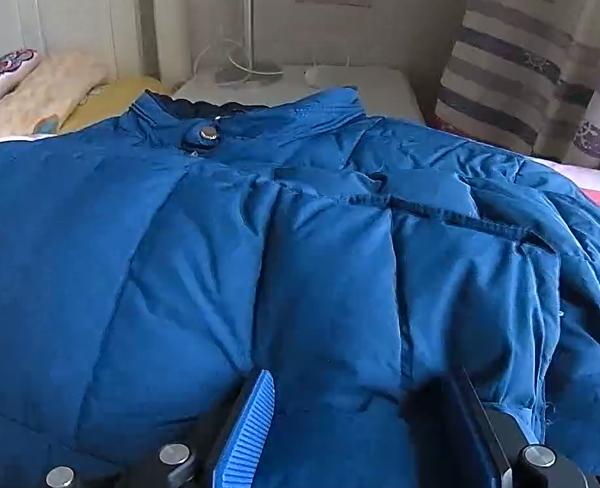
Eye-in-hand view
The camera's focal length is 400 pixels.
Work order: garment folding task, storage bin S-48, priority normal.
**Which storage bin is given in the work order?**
The work order gives storage bin S-48.

**Which is closer to where the photo was taken from, the spot at (242, 356) or the curtain @ (585, 42)?**
spot at (242, 356)

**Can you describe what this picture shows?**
A blue quilted jacket is spread out in front of my two gripper fingers, with a striped curtain and a pale piece of furniture behind it.

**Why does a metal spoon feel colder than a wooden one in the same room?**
Metal conducts heat away from your skin faster than wood does, so it feels colder even at the same temperature.

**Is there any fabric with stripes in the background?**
Yes, there is striped fabric hanging at the upper right.

